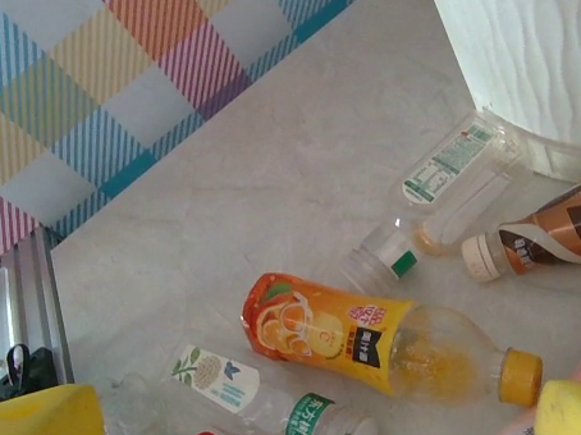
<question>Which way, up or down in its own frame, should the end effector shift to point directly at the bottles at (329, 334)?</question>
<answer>Move down.</answer>
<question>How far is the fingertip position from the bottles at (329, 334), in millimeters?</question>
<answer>Distance is 242 millimeters.</answer>
